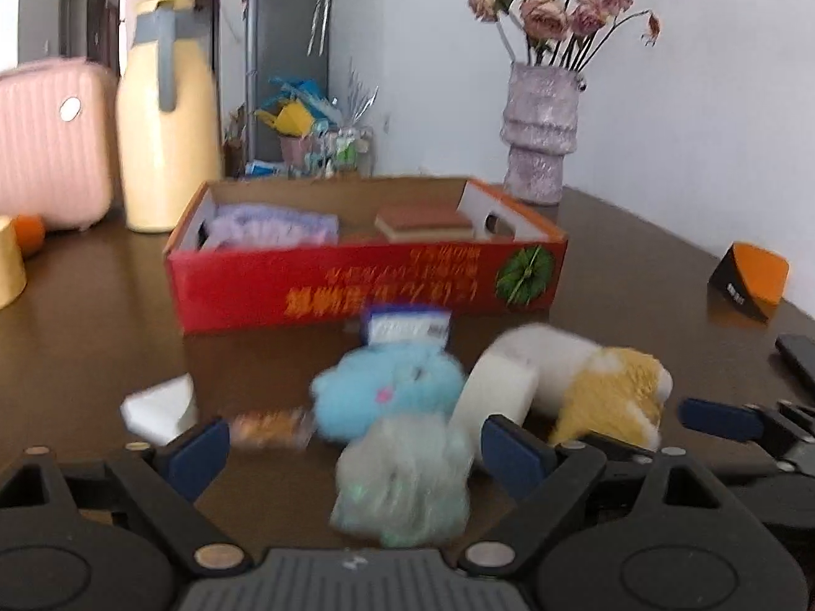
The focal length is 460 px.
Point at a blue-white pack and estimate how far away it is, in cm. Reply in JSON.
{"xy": [406, 323], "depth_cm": 28.8}
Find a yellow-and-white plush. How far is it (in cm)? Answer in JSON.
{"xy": [615, 395], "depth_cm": 20.6}
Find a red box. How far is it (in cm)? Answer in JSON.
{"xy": [360, 289], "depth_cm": 35.6}
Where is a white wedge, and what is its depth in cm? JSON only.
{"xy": [158, 410], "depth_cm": 24.4}
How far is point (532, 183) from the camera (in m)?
0.733
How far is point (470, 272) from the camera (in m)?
0.367
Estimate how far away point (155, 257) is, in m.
0.491
